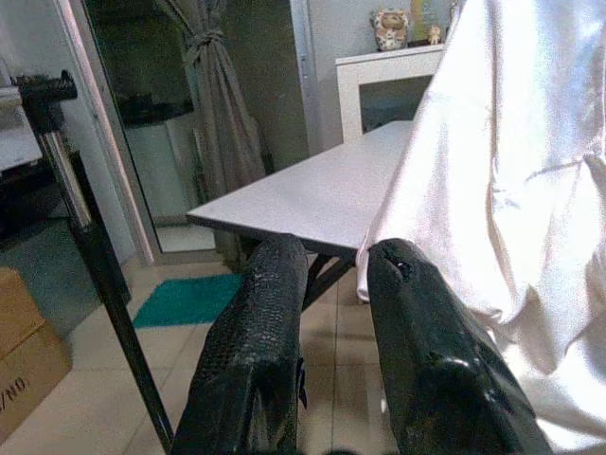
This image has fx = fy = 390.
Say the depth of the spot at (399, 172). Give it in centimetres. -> Approximately 31.5 centimetres
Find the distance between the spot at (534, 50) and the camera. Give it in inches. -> Approximately 10.6 inches
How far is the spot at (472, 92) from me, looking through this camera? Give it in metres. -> Approximately 0.288 metres
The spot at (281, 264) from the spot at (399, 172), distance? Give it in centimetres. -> Approximately 25.5 centimetres
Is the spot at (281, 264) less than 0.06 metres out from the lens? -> No
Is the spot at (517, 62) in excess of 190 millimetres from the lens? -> Yes
